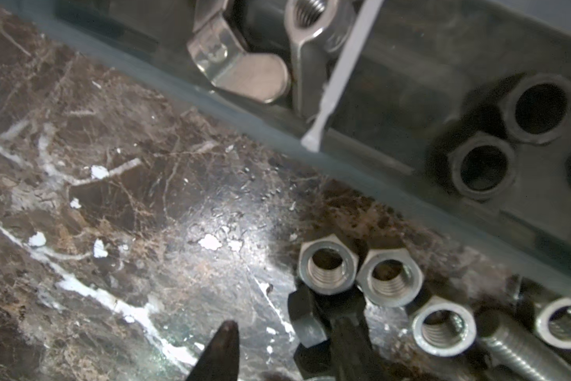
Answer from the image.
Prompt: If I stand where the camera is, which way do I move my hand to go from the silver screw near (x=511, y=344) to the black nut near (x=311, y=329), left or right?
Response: left

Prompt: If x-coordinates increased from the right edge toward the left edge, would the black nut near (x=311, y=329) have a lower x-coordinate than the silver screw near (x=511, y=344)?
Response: no

